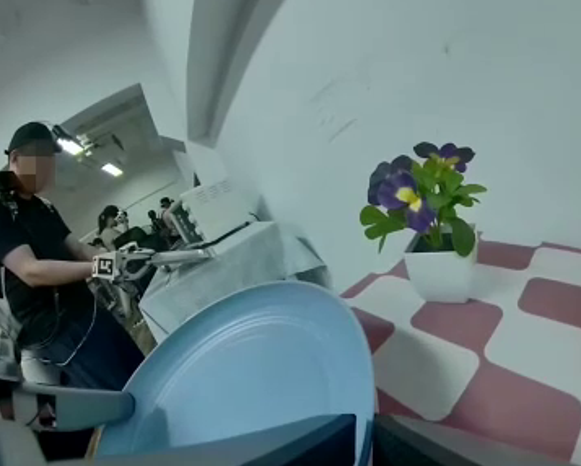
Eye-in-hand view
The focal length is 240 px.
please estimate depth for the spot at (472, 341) 15.2 cm
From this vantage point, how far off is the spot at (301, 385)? 14.4 cm
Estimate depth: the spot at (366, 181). 54.6 cm
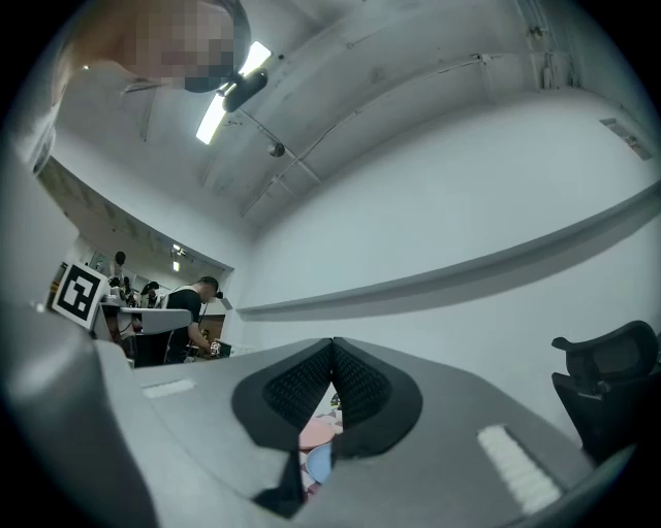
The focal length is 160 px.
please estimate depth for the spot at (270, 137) 134.7 cm
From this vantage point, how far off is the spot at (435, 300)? 73.5 cm
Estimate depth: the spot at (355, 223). 117.3 cm
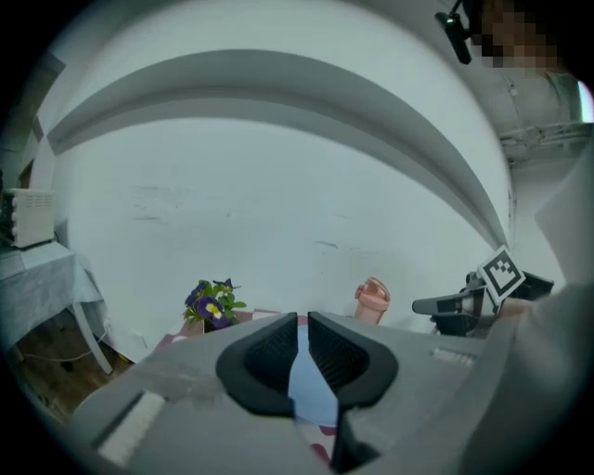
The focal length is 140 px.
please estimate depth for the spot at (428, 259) 53.4 cm
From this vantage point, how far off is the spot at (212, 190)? 35.4 cm
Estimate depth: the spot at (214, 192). 35.6 cm
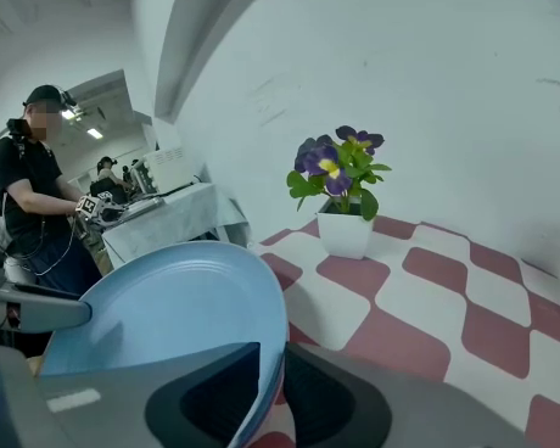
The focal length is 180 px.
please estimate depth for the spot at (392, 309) 15.3 cm
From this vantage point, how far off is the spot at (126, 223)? 65.8 cm
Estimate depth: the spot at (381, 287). 18.0 cm
